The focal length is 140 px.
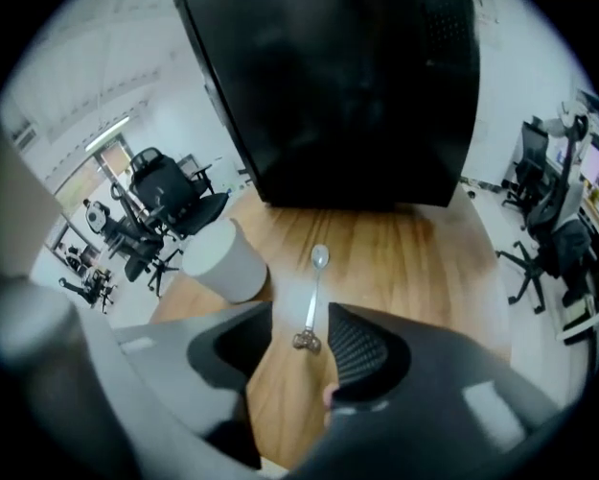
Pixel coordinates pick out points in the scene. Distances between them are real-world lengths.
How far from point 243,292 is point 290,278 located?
6.8cm

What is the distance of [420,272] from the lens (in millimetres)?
159

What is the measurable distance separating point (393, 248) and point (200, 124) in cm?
349.0

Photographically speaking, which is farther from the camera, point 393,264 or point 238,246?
point 393,264

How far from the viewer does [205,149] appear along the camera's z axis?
2.432 metres

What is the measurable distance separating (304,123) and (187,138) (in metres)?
3.932

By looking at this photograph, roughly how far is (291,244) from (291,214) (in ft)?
0.260

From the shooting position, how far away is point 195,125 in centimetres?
201.5

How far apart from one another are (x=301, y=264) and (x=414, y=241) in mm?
179

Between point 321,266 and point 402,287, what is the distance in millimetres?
111

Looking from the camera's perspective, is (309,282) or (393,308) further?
(309,282)

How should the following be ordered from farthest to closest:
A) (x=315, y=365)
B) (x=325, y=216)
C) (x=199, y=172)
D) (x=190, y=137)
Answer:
1. (x=190, y=137)
2. (x=199, y=172)
3. (x=325, y=216)
4. (x=315, y=365)

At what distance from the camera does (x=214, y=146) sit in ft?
7.610

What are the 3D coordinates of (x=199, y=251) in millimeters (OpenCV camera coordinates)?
(-121, 14, 155)

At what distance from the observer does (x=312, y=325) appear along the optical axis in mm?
158

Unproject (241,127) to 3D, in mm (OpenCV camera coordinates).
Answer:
(-99, -189, 196)

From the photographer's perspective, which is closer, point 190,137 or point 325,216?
point 325,216

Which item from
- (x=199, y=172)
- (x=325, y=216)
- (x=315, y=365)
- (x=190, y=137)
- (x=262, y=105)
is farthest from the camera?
(x=190, y=137)

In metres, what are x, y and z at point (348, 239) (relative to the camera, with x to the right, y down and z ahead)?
(0.078, -0.001, 0.224)

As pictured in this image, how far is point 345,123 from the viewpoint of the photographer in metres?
0.151

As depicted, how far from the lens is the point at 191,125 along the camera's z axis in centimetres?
203.6

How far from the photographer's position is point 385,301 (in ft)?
0.501

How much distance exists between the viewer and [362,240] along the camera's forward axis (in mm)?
216
